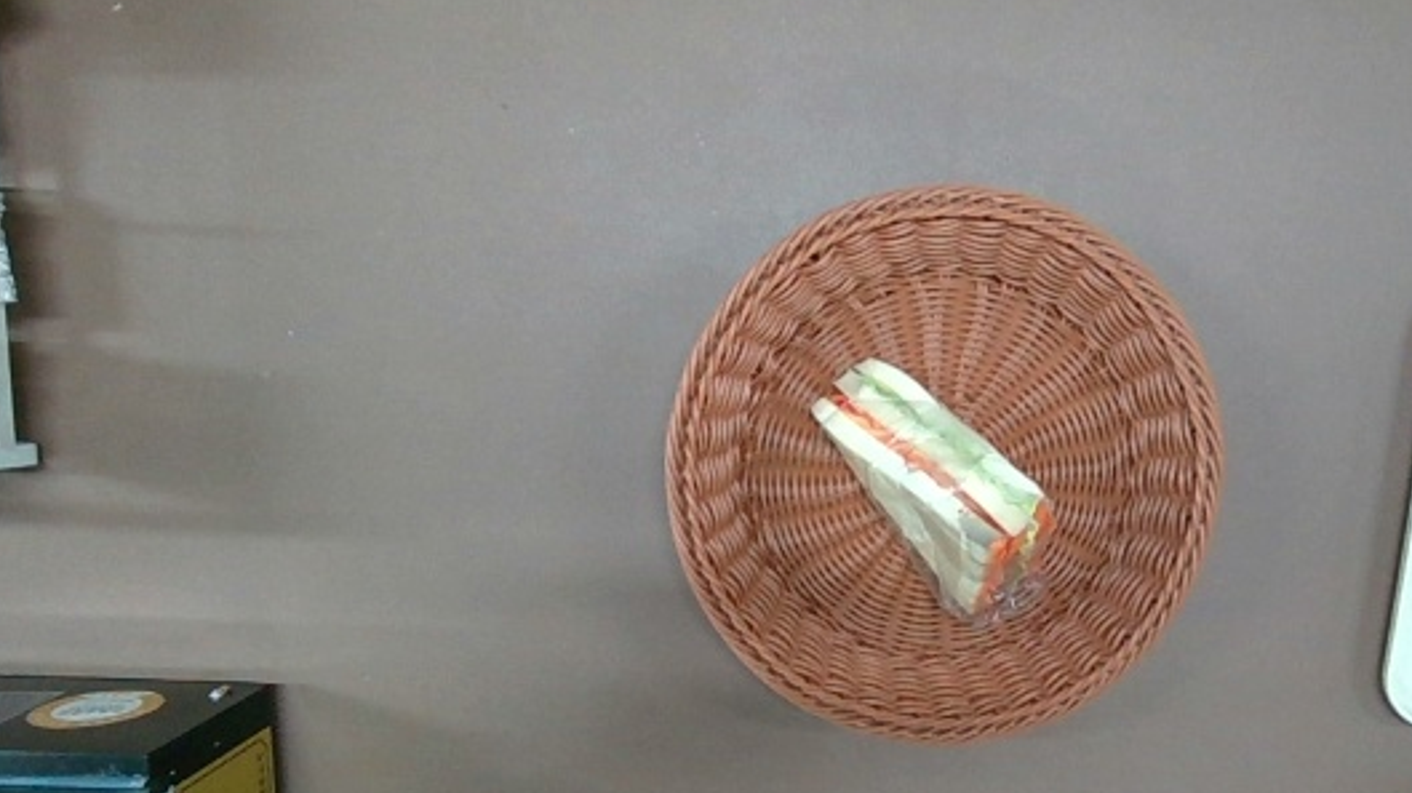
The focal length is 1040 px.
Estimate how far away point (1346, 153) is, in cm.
57.4
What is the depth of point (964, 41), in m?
0.564
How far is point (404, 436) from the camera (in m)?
0.594
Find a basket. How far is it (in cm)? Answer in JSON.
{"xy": [1036, 327], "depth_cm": 57.4}
